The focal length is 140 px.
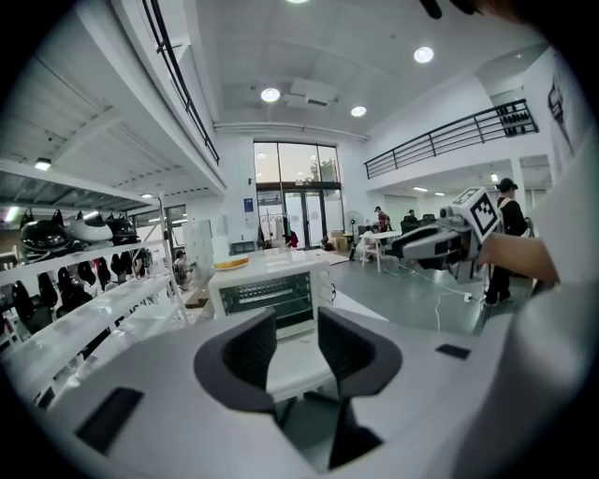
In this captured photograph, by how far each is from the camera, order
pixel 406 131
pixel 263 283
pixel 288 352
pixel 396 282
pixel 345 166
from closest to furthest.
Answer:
1. pixel 288 352
2. pixel 263 283
3. pixel 396 282
4. pixel 406 131
5. pixel 345 166

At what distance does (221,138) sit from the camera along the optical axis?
3859 mm

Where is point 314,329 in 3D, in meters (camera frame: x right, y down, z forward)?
(0.064, 0.353, 0.494)

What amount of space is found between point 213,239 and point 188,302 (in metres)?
2.064

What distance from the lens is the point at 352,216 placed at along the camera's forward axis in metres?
4.995

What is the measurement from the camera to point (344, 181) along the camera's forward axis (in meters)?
5.266

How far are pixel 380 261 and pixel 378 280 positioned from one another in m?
1.021

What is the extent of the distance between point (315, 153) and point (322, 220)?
2728 millimetres

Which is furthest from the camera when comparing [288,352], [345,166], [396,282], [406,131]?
[345,166]

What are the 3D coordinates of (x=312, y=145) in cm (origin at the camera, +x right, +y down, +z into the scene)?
(58.9, -381.9, 507.9)

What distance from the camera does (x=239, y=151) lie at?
4.126 metres

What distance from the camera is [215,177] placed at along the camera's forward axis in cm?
308.1

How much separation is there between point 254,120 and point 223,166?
1.973 metres

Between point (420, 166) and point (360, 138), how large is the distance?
300.9 cm

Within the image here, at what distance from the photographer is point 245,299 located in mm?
619

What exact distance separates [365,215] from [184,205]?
6808 mm

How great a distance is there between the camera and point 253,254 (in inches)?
85.54

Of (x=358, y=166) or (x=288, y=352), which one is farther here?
(x=358, y=166)

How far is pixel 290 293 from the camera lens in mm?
669

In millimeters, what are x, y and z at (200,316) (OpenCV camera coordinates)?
(-1412, 1129, 1669)

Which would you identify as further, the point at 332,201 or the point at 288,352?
the point at 332,201

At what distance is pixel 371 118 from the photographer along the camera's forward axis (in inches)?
163.01

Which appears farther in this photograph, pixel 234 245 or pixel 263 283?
pixel 234 245
